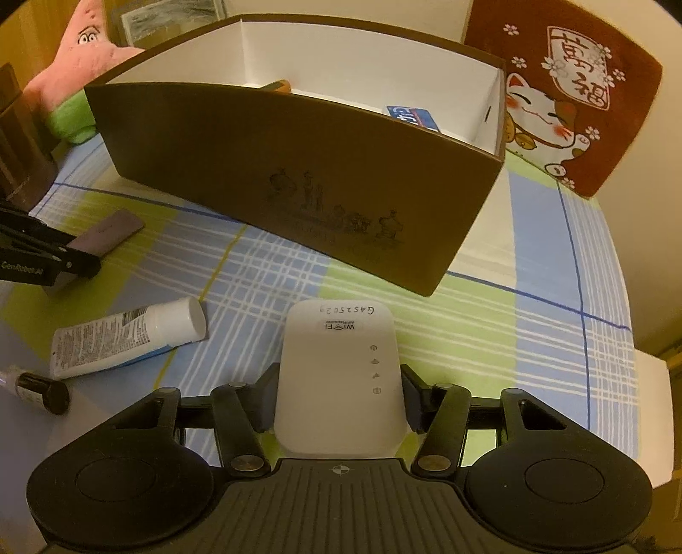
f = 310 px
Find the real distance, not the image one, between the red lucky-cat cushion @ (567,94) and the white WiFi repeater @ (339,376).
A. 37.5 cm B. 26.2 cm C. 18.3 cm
A. 37.5 cm
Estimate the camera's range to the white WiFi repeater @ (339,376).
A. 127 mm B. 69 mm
A. 127 mm
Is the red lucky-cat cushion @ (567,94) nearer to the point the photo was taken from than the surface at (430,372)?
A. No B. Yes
A. No
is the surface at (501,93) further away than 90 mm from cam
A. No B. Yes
B. Yes
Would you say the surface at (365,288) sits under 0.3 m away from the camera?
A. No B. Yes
B. Yes
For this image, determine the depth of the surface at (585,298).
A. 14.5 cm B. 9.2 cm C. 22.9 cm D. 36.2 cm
C. 22.9 cm
